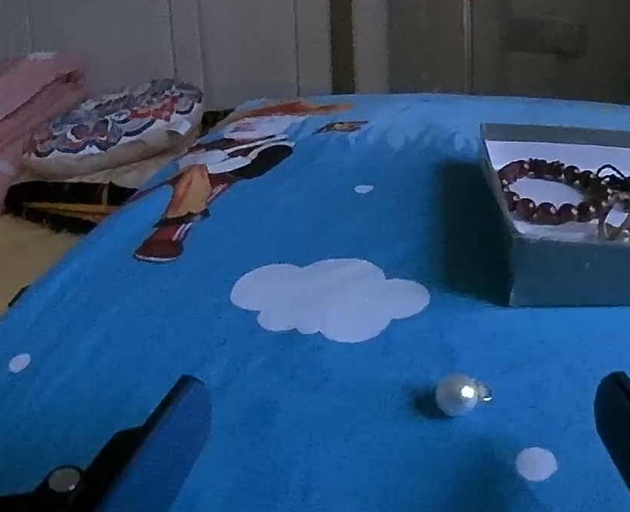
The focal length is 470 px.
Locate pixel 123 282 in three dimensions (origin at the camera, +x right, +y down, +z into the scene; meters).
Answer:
(-0.106, 0.014, 0.243)

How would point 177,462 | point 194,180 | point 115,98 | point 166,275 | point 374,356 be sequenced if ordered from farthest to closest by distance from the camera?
1. point 115,98
2. point 194,180
3. point 166,275
4. point 374,356
5. point 177,462

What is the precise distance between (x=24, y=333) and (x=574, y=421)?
0.251 m

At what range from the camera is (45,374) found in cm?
18.3

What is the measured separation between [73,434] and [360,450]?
108 mm

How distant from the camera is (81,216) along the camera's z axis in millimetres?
691

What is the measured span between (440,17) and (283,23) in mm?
347

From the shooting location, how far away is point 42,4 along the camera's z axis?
41.66 inches

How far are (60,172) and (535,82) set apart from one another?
96.3cm

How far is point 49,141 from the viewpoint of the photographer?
702 mm

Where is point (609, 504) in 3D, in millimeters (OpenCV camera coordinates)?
(80, 73, 100)

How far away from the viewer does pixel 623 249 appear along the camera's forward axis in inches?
6.15

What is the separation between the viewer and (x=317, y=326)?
193 mm

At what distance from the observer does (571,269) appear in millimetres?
167

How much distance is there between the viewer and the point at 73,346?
0.198m

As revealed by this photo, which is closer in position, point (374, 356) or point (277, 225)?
point (374, 356)

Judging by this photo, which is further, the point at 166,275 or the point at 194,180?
the point at 194,180

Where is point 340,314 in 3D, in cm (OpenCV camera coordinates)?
(1.1, 2.5, 19.7)

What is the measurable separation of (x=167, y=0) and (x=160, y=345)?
3.535 ft

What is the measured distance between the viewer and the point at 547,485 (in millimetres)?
112

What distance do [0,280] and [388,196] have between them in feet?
2.101

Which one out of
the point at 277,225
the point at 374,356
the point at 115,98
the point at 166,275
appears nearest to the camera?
the point at 374,356

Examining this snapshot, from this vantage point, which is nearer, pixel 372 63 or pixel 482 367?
pixel 482 367
